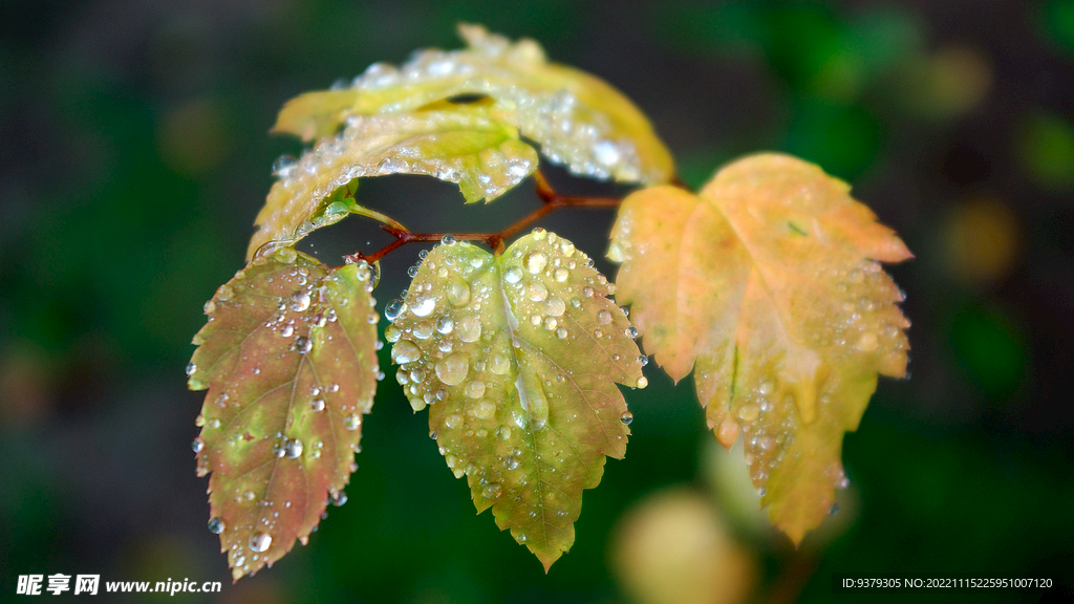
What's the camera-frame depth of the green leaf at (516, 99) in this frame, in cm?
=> 7.1
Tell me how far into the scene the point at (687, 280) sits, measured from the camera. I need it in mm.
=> 60
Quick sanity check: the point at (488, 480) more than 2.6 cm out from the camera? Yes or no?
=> yes
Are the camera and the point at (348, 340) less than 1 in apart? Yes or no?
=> no
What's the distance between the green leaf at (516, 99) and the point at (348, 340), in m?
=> 0.031
